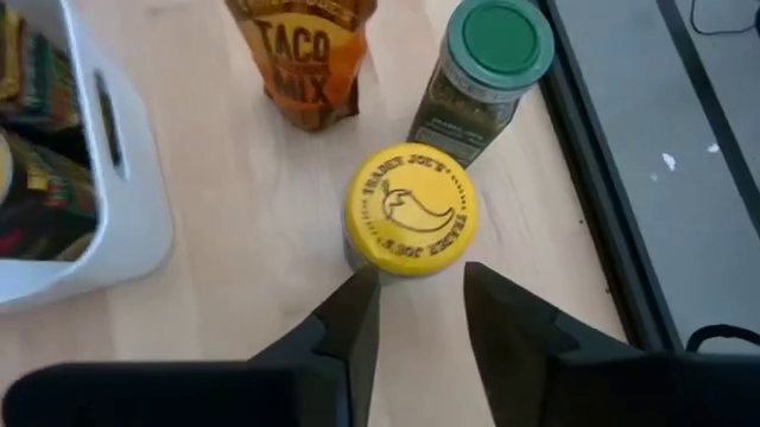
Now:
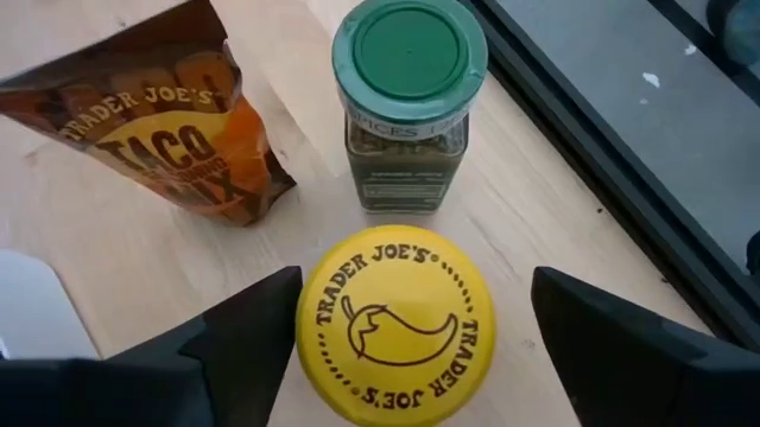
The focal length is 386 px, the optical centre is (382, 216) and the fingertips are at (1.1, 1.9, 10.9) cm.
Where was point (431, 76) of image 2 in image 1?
[509, 59]
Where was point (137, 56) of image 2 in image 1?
out of view
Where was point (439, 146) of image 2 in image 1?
[492, 115]
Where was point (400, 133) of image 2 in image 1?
[474, 91]
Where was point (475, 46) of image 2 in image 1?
[545, 52]
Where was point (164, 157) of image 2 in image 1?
[294, 47]
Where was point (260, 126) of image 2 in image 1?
[363, 55]
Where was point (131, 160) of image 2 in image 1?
[269, 41]
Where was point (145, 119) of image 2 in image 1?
[298, 15]
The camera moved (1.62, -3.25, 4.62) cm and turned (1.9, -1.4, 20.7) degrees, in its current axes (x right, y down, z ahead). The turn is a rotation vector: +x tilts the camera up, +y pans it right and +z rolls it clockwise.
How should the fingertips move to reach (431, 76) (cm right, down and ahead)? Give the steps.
Match in image 1: (509, 59)
Lens distortion: small
With the camera's turn undone = (509, 59) rotated by (-1.9, 1.4, -20.7) degrees = (456, 37)
Parallax in y = 37 - 76 = -39 px
Pixels from centre = 37 - 216 = -179 px
Depth = (focal length · move down - pixels from centre · move ahead) / parallax = (386 · (-3.25) - (-179) · 4.62) / (-39) = (-1254.5 - (-826.98)) / (-39) = -427.52 / (-39) = 11.0 cm
Right of the camera = (x - centre x) · depth / focal length = (431 - 382) · 11.0 / 386 = 1.4 cm
Down from the camera = (y - centre y) · depth / focal length = (76 - 216) · 11.0 / 386 = -4.0 cm
From the fingertips = (right, down, depth) - fingertips = (1.4, -4.0, 11.0) - (1.1, 1.9, 10.9) = (0.3, -5.9, 0.1) cm
Would the fingertips close on that exact spot? no
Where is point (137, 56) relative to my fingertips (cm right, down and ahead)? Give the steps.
Match in image 1: out of view, so can't triangulate
Estimated depth ≈ 10.1 cm
Right of the camera = (x - centre x) · depth / focal length = (137 - 382) · 10.1 / 386 = -6.4 cm
Down from the camera = (y - centre y) · depth / focal length = (56 - 216) · 10.1 / 386 = -4.2 cm
From the fingertips = (right, down, depth) - fingertips = (-6.4, -4.2, 10.1) - (1.1, 1.9, 10.9) = (-7.5, -6.1, -0.8) cm
Would the fingertips close on that exact spot? no
